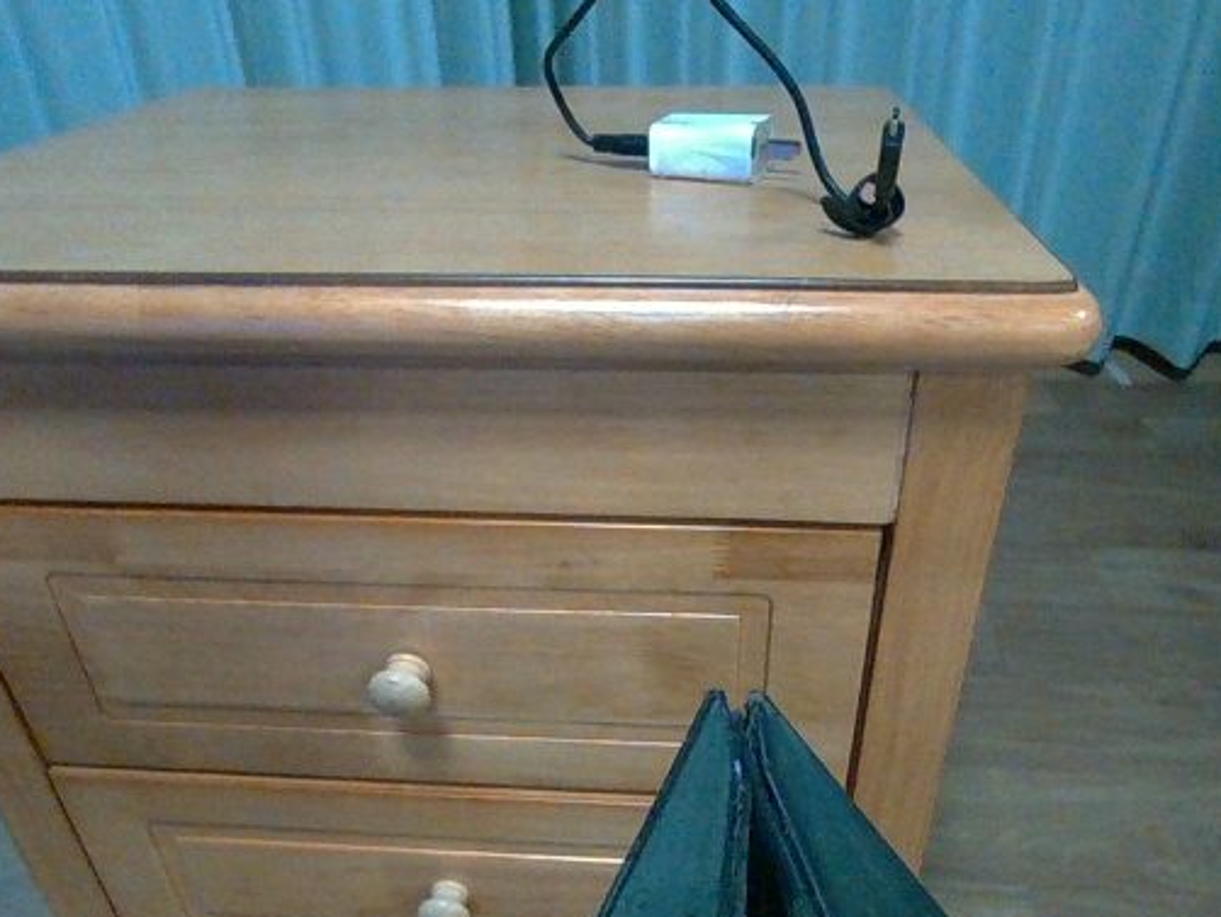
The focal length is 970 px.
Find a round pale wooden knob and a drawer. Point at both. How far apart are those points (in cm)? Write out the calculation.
Round pale wooden knob: pixel (397, 692), depth ≈ 37.9 cm
Drawer: pixel (159, 638), depth ≈ 39.8 cm
Offset in the image plane ≈ 10.5 cm
Depth offset = 39.8 − 37.9 = 1.9 cm
Total distance = √(offset in the image plane² + depth offset²) = √(10.5² + 1.9²) = 10.7 cm
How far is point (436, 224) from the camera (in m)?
0.35
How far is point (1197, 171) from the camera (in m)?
1.23
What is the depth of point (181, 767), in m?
0.44
